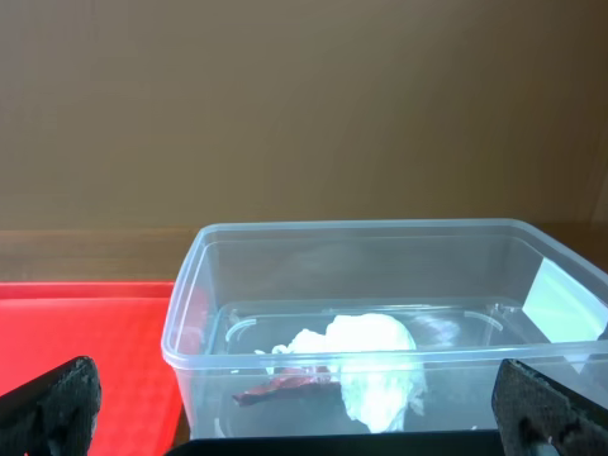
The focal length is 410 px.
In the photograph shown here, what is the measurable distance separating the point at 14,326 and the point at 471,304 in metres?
0.466

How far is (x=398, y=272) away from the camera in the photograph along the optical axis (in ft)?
1.378

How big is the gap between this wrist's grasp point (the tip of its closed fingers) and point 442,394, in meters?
0.185

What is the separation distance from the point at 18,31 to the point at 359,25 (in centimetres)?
43.1

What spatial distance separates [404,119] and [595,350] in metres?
0.410

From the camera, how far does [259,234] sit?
0.381 metres

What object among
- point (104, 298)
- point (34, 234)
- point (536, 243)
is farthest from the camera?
point (34, 234)

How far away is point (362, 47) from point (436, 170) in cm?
20.8

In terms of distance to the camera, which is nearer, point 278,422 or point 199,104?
point 278,422

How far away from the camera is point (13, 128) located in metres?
0.554

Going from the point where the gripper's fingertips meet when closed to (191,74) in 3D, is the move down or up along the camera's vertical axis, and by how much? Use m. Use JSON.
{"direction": "up", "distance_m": 0.238}

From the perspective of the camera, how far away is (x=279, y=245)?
1.280 ft

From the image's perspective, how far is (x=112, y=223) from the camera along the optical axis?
2.038ft

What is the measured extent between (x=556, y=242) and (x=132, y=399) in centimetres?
38.0

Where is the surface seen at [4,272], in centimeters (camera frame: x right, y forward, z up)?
(-37.1, 49.7, -5.6)

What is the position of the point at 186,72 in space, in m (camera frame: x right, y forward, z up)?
(-0.155, 0.539, 0.205)

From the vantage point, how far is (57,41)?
0.512 metres

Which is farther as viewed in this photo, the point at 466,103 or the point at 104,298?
the point at 466,103

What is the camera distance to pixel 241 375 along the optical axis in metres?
0.230

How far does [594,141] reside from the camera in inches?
24.11

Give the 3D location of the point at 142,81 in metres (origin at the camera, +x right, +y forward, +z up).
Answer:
(-0.215, 0.540, 0.195)

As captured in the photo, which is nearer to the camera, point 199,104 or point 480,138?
point 199,104

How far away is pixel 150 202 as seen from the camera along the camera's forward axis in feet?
2.003

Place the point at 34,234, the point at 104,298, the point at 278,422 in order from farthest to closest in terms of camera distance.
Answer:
the point at 34,234 > the point at 104,298 > the point at 278,422

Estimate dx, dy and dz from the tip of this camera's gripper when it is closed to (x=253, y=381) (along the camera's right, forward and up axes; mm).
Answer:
(-27, 138, -53)

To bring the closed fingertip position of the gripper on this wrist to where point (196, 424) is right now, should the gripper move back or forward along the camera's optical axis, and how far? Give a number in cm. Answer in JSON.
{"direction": "forward", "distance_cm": 16.3}

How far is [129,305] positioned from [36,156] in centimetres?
30.5
